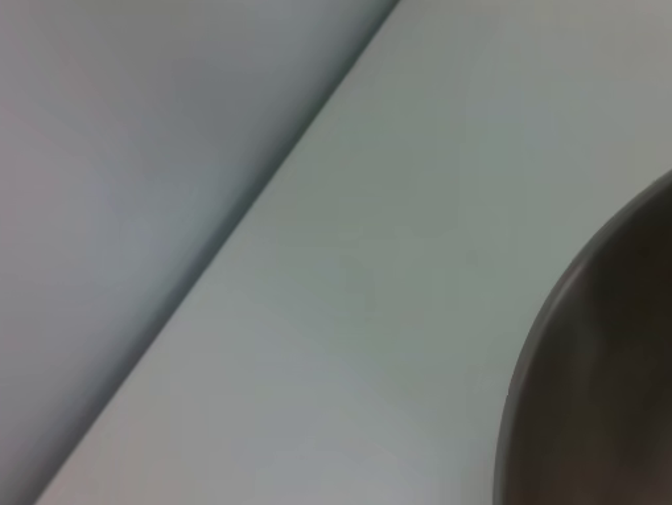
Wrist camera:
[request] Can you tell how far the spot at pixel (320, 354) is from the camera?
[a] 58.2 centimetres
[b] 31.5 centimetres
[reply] [b]
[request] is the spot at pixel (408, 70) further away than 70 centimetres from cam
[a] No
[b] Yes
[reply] [a]
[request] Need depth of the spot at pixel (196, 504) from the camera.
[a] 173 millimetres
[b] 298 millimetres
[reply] [b]
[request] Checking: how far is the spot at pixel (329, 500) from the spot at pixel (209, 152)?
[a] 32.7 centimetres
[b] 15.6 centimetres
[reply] [b]
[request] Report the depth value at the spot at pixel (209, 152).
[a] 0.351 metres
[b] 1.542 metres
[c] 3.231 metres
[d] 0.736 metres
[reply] [a]
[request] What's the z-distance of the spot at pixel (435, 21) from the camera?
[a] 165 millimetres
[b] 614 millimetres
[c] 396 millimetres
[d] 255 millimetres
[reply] [c]
